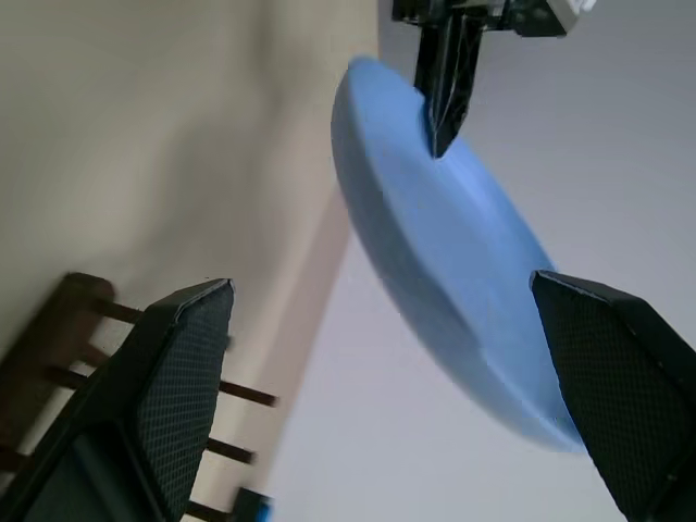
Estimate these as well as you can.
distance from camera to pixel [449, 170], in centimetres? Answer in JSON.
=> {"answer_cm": 30.2}
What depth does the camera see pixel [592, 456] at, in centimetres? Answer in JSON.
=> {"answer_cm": 7.7}
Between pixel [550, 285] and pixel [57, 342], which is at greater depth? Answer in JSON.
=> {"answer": "pixel [57, 342]"}
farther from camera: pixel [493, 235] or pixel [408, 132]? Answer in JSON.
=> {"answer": "pixel [493, 235]"}
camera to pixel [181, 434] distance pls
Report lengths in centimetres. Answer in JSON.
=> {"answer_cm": 7.0}
